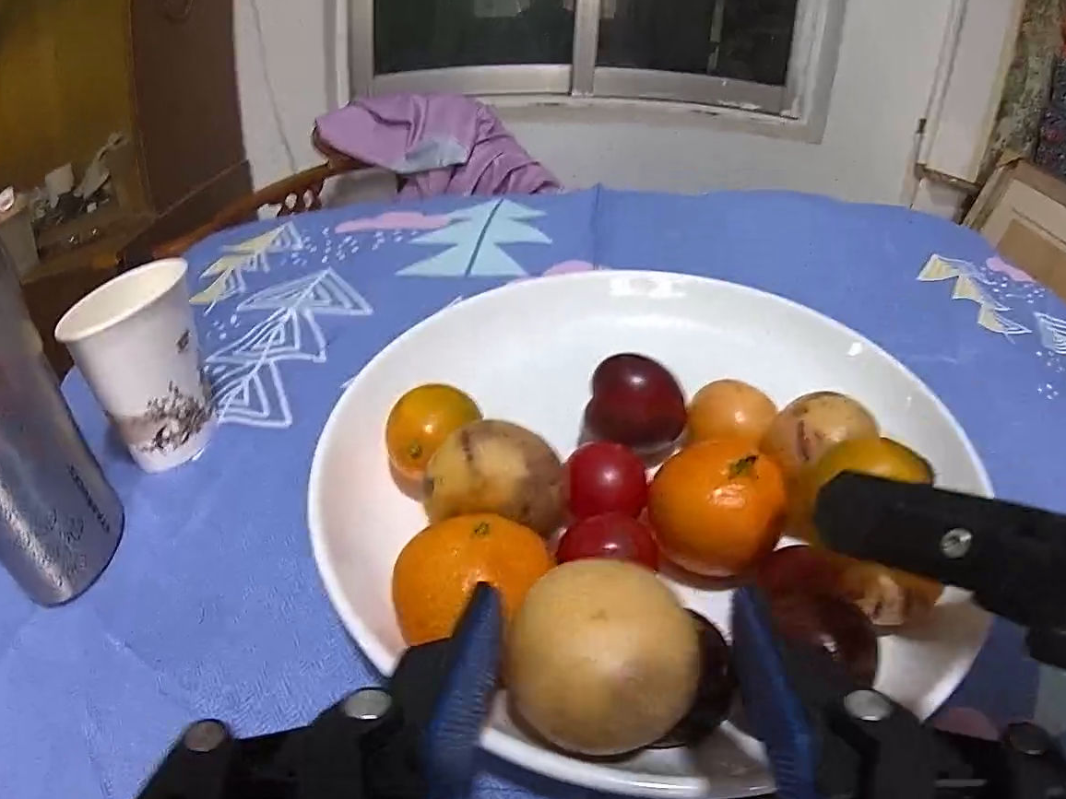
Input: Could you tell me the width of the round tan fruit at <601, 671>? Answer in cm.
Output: 4.1
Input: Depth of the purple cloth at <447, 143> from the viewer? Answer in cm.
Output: 84.2
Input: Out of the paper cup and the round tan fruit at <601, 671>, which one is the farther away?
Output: paper cup
